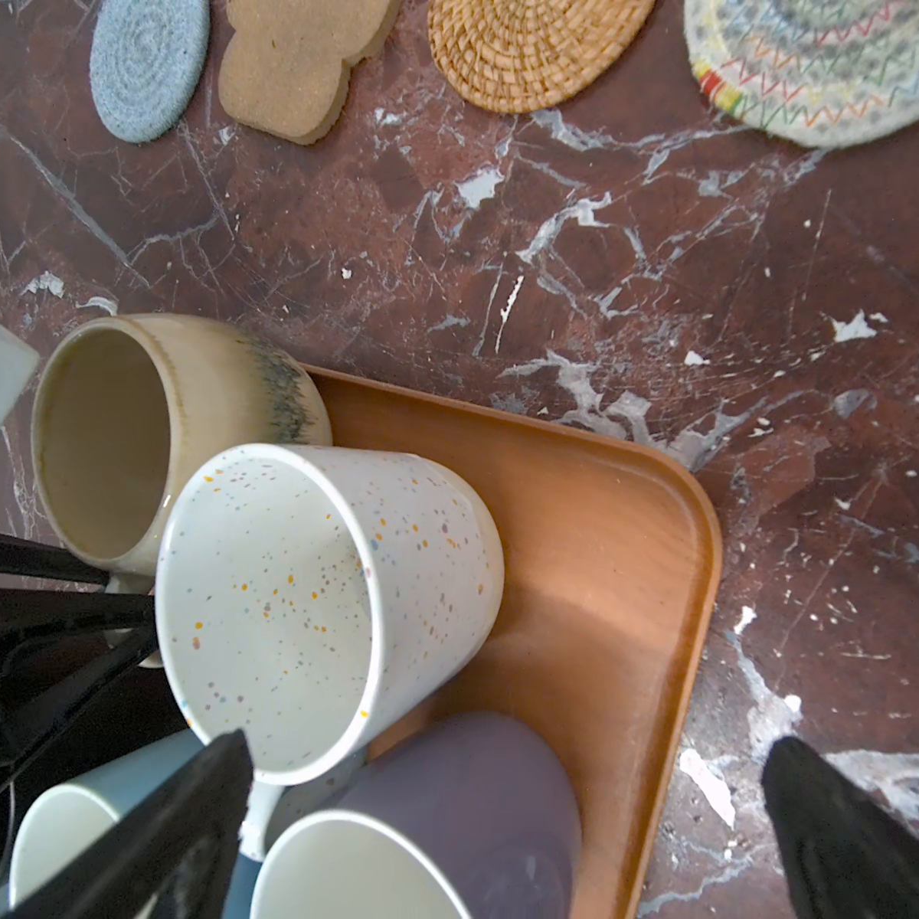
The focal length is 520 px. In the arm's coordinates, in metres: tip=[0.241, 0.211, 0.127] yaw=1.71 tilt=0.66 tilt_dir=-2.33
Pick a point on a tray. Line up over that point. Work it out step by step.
Tray: pixel (582, 665)
Going straight down, the gripper lands at: (623, 614)
Error right in the picture ≈ -0.016 m
Error up in the picture ≈ -0.020 m
Picture right, in the arm's axes = (cos(yaw), sin(yaw)) = (cos(1.71), sin(1.71)) = (-0.139, 0.990)
Picture up, in the arm's axes = (-sin(yaw), cos(yaw)) = (-0.990, -0.139)
Move = error right × picture right + error up × picture up = -0.016 × (-0.139, 0.990) + (-0.020) × (-0.990, -0.139) = (0.022, -0.013) m
Target = tip + move = (0.241, 0.211) + (0.022, -0.013) = (0.263, 0.198) m
Distance to move = √(0.022² + (-0.013)²) = 0.026 m
Lined up to begin with (within 0.02 m)? 0.026 ≥ 0.02, so no
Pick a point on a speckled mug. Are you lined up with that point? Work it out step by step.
Speckled mug: pixel (331, 557)
Going straight down, the gripper lands at: (623, 614)
Error right in the picture ≈ -0.117 m
Error up in the picture ≈ 0.017 m
Picture right, in the arm's axes = (cos(yaw), sin(yaw)) = (cos(1.71), sin(1.71)) = (-0.139, 0.990)
Picture up, in the arm's axes = (-sin(yaw), cos(yaw)) = (-0.990, -0.139)
Move = error right × picture right + error up × picture up = -0.117 × (-0.139, 0.990) + 0.017 × (-0.990, -0.139) = (-0.001, -0.118) m
Target = tip + move = (0.241, 0.211) + (-0.001, -0.118) = (0.240, 0.093) m
Distance to move = √((-0.001)² + (-0.118)²) = 0.118 m
Lined up (within 0.02 m)? 0.118 ≥ 0.02, so no
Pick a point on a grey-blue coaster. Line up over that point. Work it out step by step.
Grey-blue coaster: pixel (148, 49)
Going straight down, the gripper lands at: (623, 614)
Error right in the picture ≈ -0.281 m
Error up in the picture ≈ 0.295 m
Picture right, in the arm's axes = (cos(yaw), sin(yaw)) = (cos(1.71), sin(1.71)) = (-0.139, 0.990)
Picture up, in the arm's axes = (-sin(yaw), cos(yaw)) = (-0.990, -0.139)
Move = error right × picture right + error up × picture up = -0.281 × (-0.139, 0.990) + 0.295 × (-0.990, -0.139) = (-0.253, -0.319) m
Target = tip + move = (0.241, 0.211) + (-0.253, -0.319) = (-0.012, -0.108) m
Distance to move = √((-0.253)² + (-0.319)²) = 0.407 m
Lined up to begin with (within 0.02 m)? 0.407 ≥ 0.02, so no
